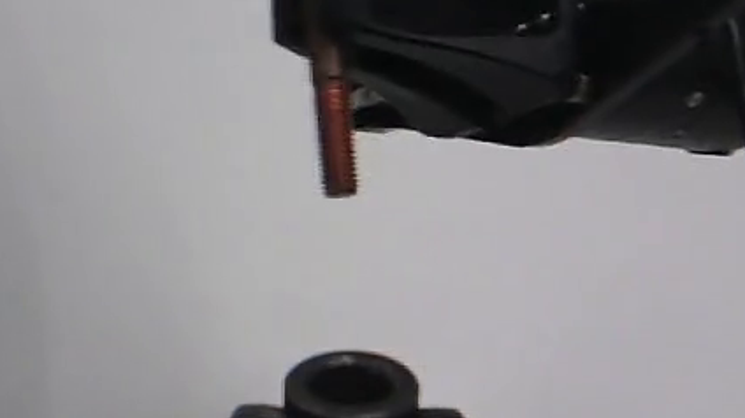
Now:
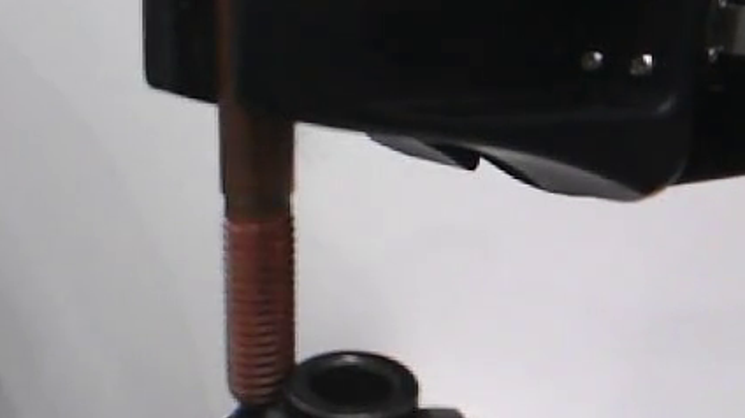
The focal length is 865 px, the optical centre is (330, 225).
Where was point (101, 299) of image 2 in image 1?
out of view
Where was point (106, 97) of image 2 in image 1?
[54, 127]
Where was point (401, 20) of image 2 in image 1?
moved
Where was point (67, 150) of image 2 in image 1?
[1, 172]
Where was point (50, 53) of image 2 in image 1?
[8, 75]
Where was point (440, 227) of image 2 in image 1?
[353, 311]
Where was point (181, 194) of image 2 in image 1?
[105, 235]
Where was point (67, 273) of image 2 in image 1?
out of view
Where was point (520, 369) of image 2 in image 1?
out of view
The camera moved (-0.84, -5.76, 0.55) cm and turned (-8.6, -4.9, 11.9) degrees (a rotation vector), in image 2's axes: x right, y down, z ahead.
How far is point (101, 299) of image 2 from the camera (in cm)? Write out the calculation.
Match in image 1: out of view, so can't triangulate
Depth by eye ~ 111.5 cm
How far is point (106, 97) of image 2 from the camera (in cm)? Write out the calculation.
Match in image 1: (54, 127)
Lens distortion: small
Corrected for the turn = (54, 127) rotated by (8.6, 4.9, -11.9) degrees = (100, 49)
Disparity in y = 49 - 97 = -48 px
Pixels from centre = 49 - 225 = -176 px
Depth = (focal length * move down - pixels from centre * move ahead) / disparity = (865 * (-5.76) - (-176) * 0.55) / (-48) = (-4982.4 - (-96.8)) / (-48) = -4885.6 / (-48) = 101.8 cm
